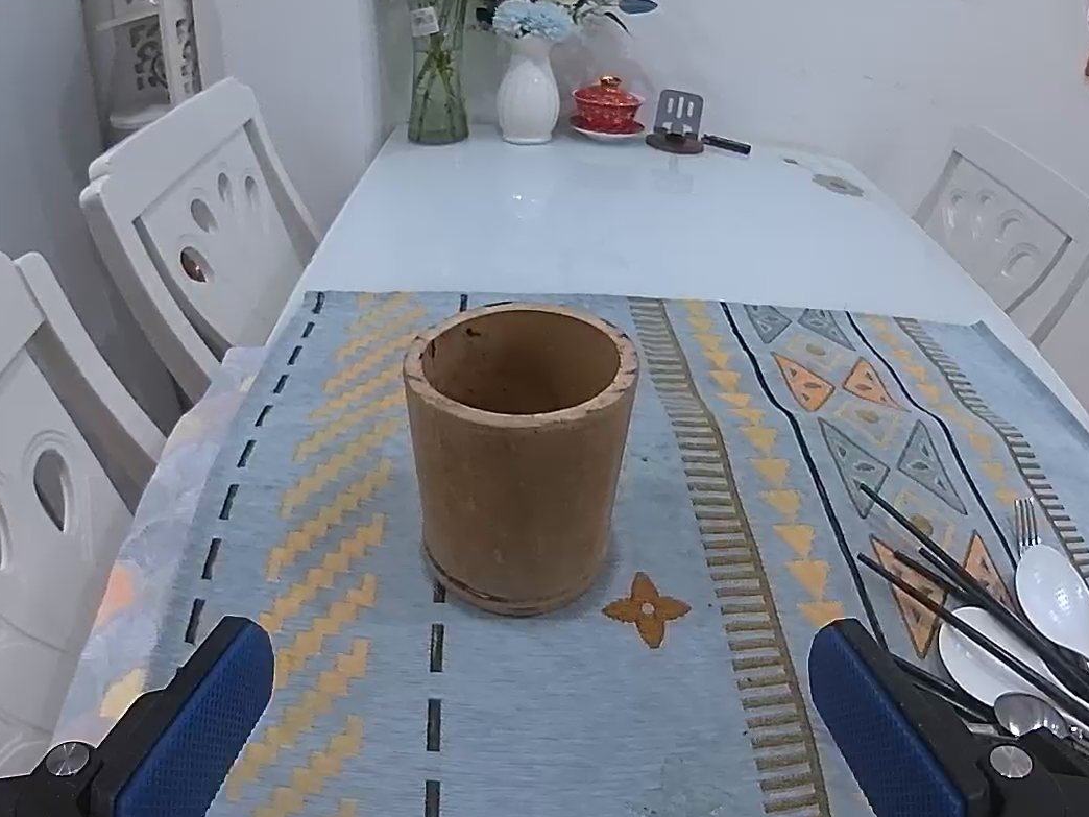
Give a pixel on the white vase, and its distance along the optical axis in inches.

(526, 95), 33 inches

Where in the image can you see a phone stand?

(680, 121)

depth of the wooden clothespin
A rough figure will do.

No wooden clothespin in view

Locate the red lidded cup with one point.

(609, 105)

Give a pixel on a brown bamboo holder, and its distance along the optical axis in inches.

(521, 460), 9 inches

